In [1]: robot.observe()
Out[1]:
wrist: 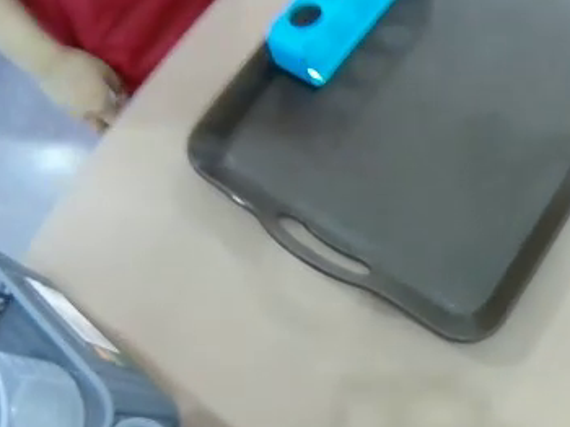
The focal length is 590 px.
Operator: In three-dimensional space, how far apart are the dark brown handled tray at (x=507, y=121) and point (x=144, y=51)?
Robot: 43.5 centimeters
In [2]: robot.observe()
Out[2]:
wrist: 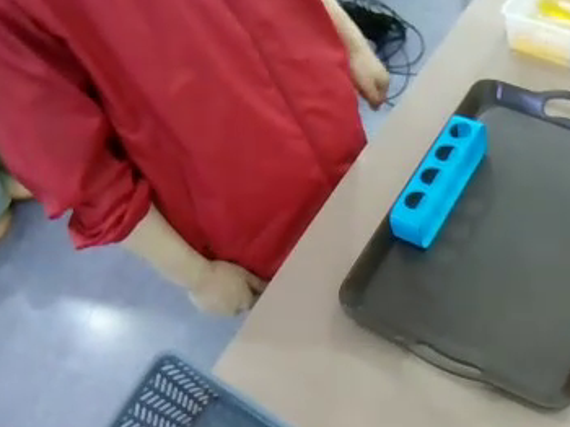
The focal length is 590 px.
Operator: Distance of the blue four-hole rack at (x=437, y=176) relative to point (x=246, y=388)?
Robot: 33.2 centimeters
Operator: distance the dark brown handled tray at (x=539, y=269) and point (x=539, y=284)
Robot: 1.9 centimeters
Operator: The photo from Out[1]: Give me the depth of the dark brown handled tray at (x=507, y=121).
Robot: 45.3 centimeters
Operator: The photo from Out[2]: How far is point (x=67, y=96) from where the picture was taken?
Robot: 58.8 centimeters
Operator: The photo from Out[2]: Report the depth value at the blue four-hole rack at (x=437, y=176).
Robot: 68.0 centimeters
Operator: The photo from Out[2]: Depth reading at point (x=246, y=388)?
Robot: 66.0 centimeters
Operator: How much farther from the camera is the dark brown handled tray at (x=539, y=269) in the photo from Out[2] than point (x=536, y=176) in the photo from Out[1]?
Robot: 19.4 centimeters
